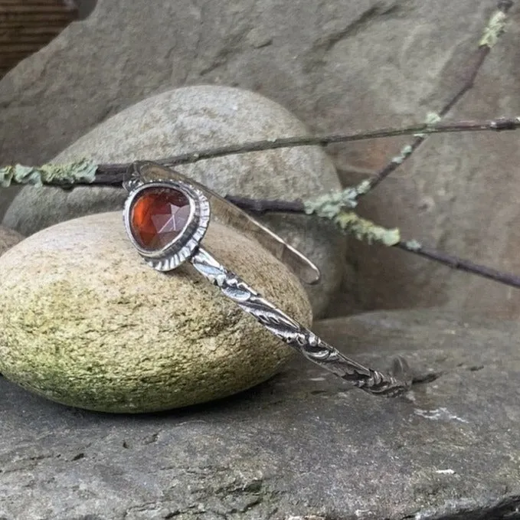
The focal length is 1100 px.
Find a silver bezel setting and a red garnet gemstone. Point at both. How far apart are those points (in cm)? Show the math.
Silver bezel setting: at (184, 237), depth ~ 18.1 cm
Red garnet gemstone: at (158, 217), depth ~ 18.6 cm
Gap across the image ~ 0.6 cm
Depth gap = 18.6 - 18.1 = 0.5 cm
Straight-line distance = sqrt(gap across the image**2 + depth gap**2) = sqrt(0.6**2 + 0.5**2) = 0.8 cm
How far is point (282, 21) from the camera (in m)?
0.273
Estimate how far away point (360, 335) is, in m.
0.254
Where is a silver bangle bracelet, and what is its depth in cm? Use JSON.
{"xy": [185, 244], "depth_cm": 18.1}
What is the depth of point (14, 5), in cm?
24.8
